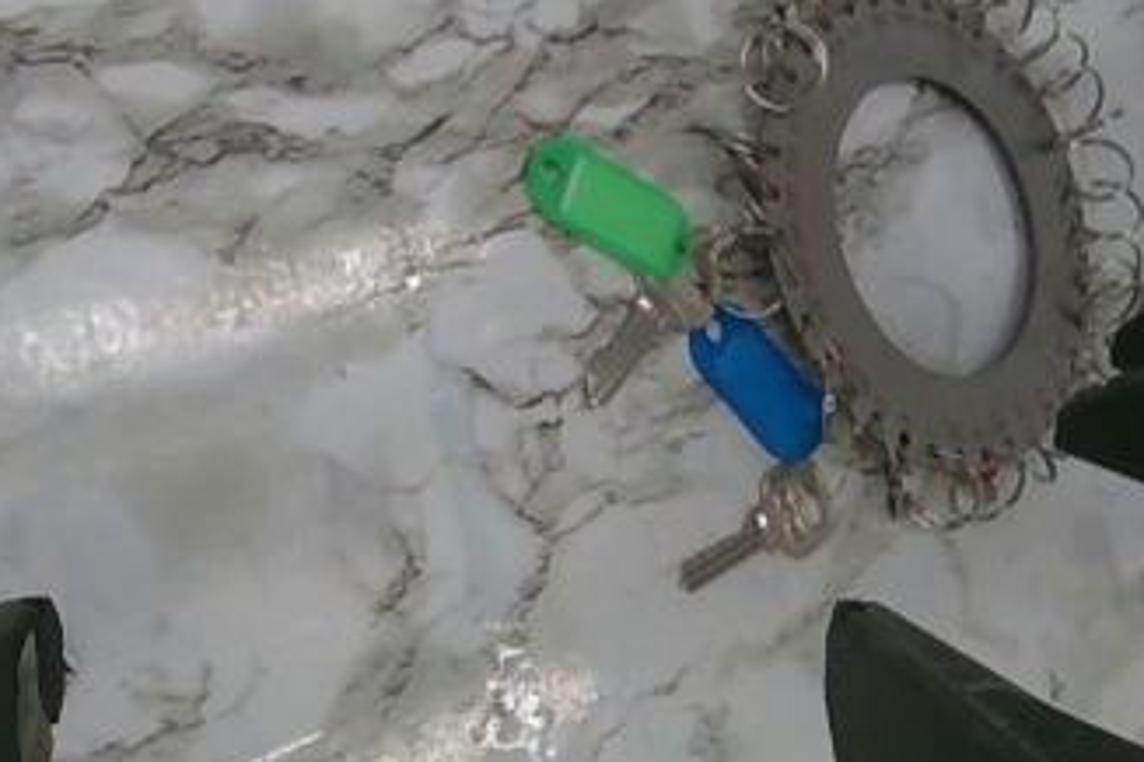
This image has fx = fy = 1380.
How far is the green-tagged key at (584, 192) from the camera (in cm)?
35.8
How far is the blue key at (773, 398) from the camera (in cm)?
36.8
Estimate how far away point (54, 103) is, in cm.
27.5
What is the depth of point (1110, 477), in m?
0.428
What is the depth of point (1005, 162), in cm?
41.3
